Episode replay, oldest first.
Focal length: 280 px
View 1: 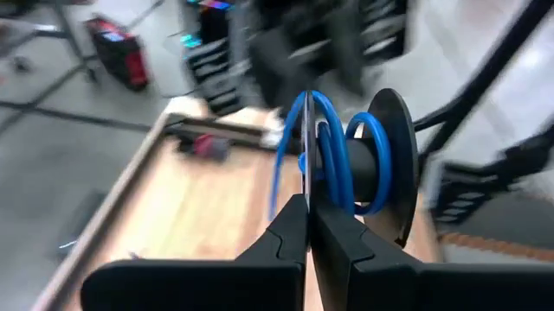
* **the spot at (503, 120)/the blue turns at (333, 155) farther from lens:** The spot at (503, 120)
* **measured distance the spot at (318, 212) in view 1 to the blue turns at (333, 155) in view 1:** 0.1 ft
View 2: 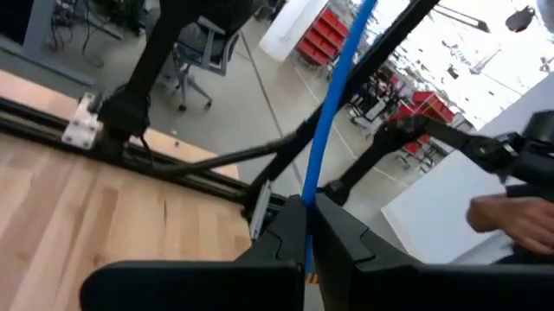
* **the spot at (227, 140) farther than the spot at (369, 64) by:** 6.4 ft
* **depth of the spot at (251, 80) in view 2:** 13.8 ft
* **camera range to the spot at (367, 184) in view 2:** 13.3 ft
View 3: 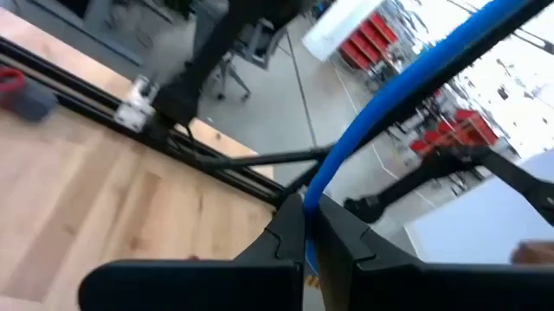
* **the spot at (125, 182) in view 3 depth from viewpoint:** 1.7 ft
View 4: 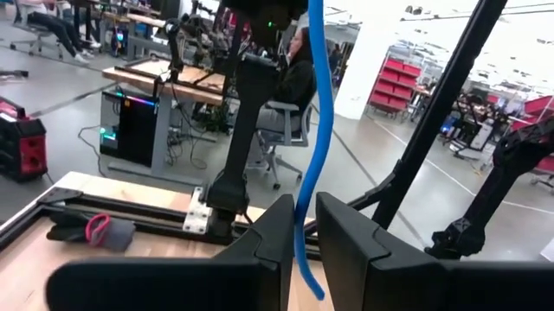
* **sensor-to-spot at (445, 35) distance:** 16.0 ft
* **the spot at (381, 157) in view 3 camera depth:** 15.6 ft
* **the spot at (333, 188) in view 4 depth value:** 9.5 ft
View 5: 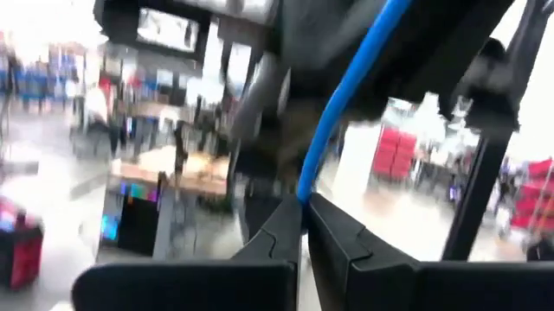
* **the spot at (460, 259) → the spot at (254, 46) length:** 1.9 ft
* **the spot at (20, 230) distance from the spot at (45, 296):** 1.4 ft
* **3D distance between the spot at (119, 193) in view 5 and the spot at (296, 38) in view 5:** 7.9 ft
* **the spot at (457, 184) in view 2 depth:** 10.0 ft
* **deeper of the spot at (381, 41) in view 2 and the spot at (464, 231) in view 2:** The spot at (464, 231) in view 2
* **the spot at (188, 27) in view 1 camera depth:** 7.8 ft
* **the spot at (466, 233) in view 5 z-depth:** 1.6 ft
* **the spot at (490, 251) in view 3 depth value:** 9.0 ft
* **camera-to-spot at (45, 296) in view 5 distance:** 5.4 ft
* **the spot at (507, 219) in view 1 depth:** 5.4 ft
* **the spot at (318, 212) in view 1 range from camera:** 0.3 ft
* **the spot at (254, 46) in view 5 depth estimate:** 0.4 ft
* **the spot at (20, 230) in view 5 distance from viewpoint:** 5.2 ft
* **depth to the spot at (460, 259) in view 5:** 1.7 ft
